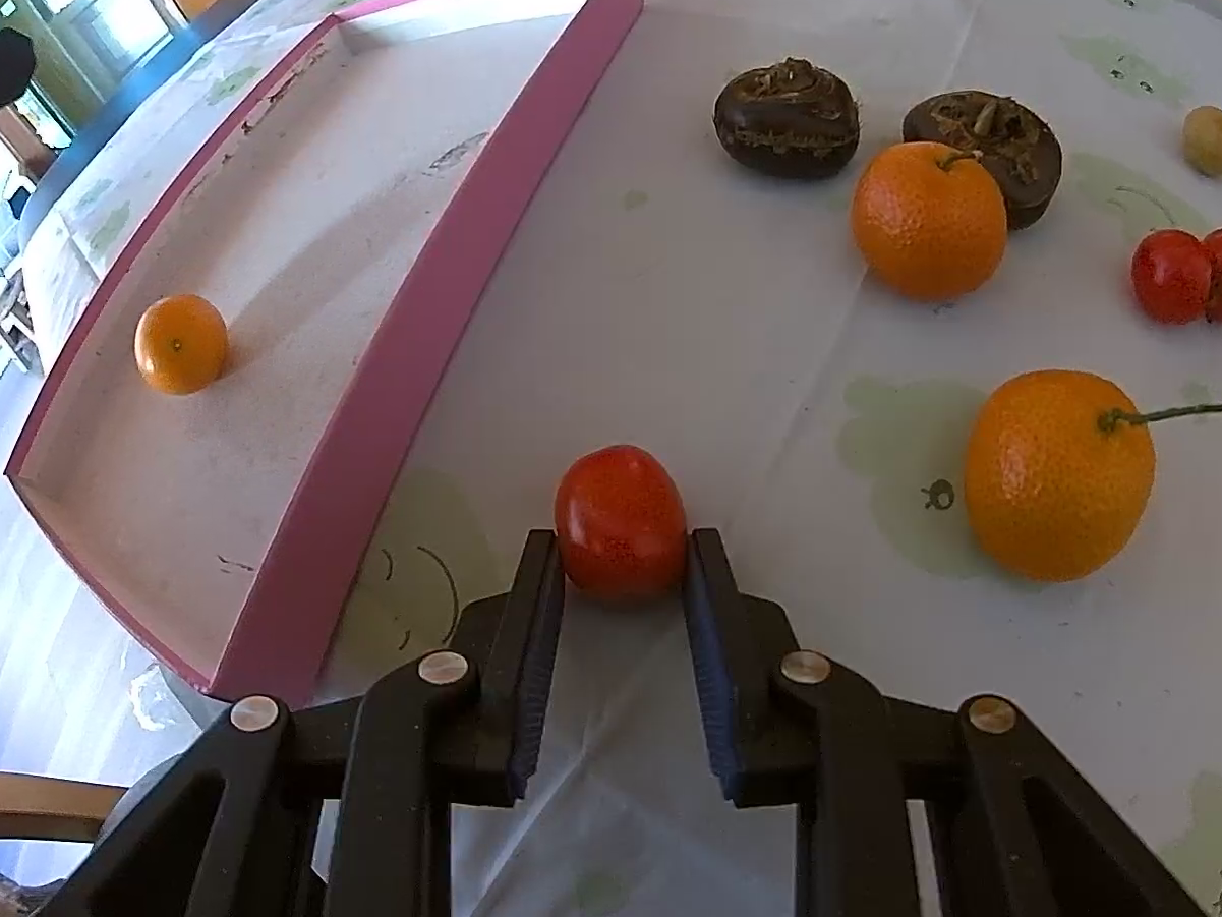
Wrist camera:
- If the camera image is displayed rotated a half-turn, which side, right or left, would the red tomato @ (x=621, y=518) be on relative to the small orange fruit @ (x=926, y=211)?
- Right.
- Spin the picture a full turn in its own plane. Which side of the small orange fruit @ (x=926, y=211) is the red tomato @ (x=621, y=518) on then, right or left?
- Left.
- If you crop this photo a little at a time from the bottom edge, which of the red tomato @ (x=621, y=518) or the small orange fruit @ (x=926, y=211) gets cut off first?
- The red tomato.
